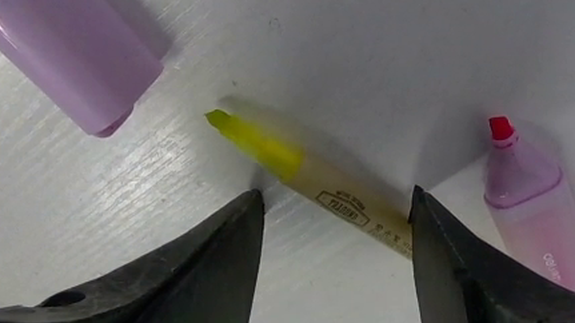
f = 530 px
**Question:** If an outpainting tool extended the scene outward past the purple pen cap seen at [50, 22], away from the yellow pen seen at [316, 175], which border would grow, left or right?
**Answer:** left

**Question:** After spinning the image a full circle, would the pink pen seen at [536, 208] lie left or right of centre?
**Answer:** right

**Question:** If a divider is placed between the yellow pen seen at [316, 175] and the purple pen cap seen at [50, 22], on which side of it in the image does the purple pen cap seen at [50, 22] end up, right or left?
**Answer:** left

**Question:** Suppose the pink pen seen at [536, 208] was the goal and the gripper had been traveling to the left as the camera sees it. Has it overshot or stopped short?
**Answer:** overshot

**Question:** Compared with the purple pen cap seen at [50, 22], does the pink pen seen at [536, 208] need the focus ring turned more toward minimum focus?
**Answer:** no

